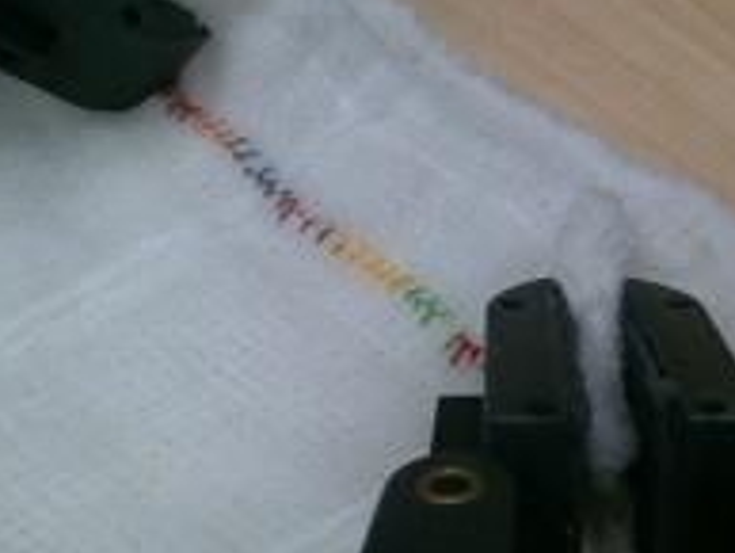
Input: Estimate the distance from the camera to the point at column 238, row 291.
Options: 7.2 centimeters | 10.7 centimeters
Output: 10.7 centimeters
Input: Estimate the camera's range to the point at column 180, row 20.
Options: 11.5 centimeters | 23.1 centimeters
Output: 11.5 centimeters
Input: Can you tell how far the point at column 39, row 215 is from the camera?
Options: 5.6 centimeters | 11.9 centimeters
Output: 11.9 centimeters
Input: What's the camera depth reading for the point at column 226, row 368?
Options: 19.7 centimeters | 10.1 centimeters | 5.2 centimeters
Output: 10.1 centimeters
Input: How much greater is the camera distance to the point at column 729, row 143 than to the point at column 59, row 417?
Options: 2.7 centimeters | 5.2 centimeters
Output: 2.7 centimeters
Input: the depth at the point at column 653, row 493?
Options: 7.5 centimeters | 13.6 centimeters
Output: 7.5 centimeters
